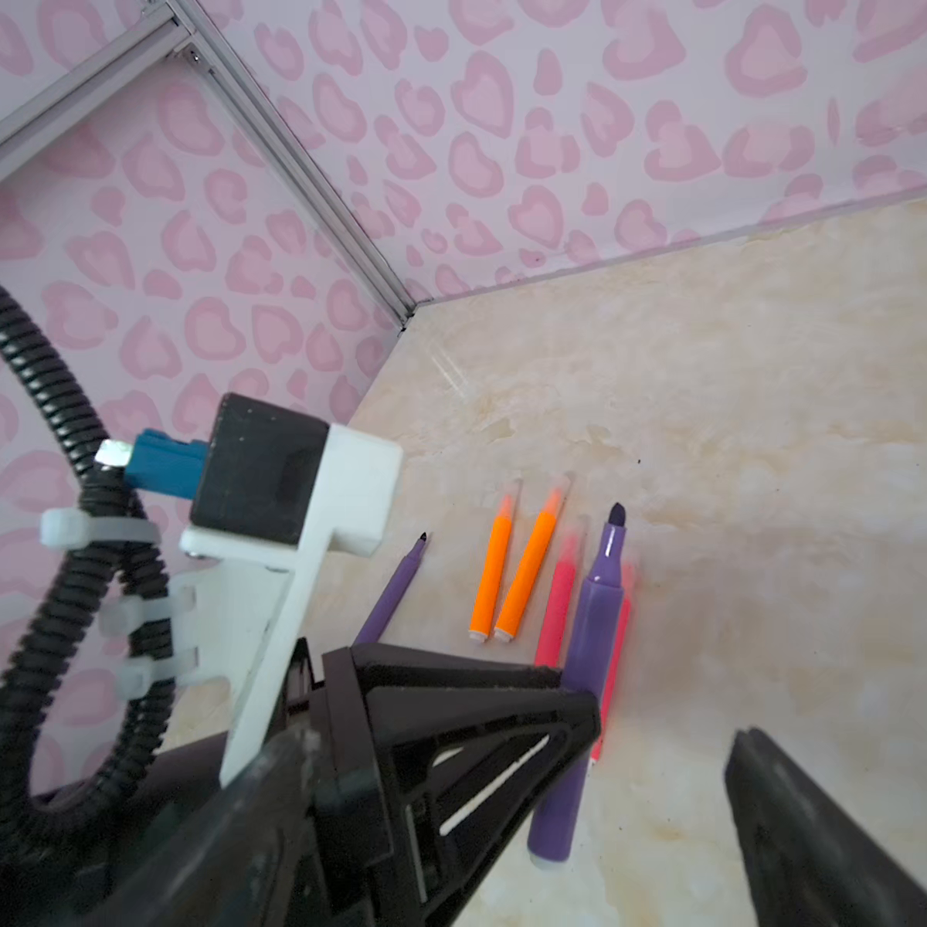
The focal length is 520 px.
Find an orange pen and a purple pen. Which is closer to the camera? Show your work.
Orange pen: at (499, 538), depth ≈ 42.5 cm
Purple pen: at (592, 639), depth ≈ 17.8 cm
Comparison: 17.8 < 42.5
Closer to the camera: purple pen
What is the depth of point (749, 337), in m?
0.427
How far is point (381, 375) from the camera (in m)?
0.721
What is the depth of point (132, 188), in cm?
56.8
